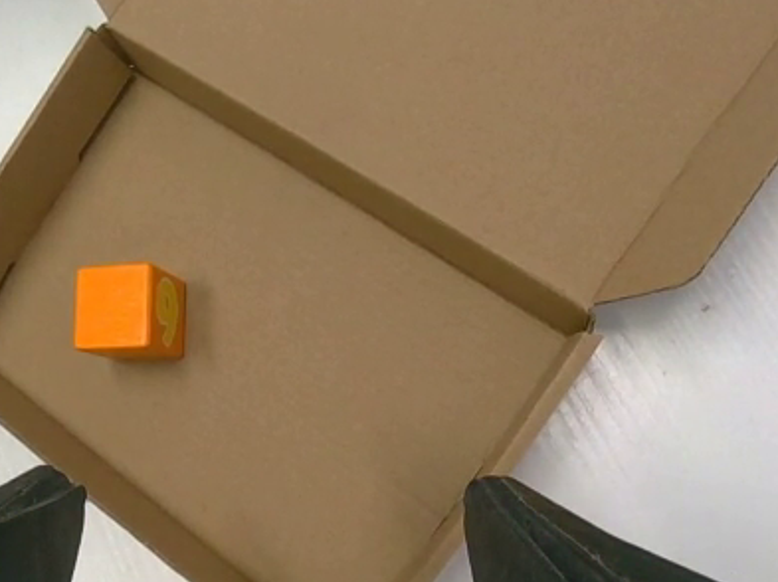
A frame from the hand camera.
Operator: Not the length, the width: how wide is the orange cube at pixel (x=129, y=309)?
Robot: 3.8 centimetres
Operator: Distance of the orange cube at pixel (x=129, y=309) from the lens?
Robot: 25.9 centimetres
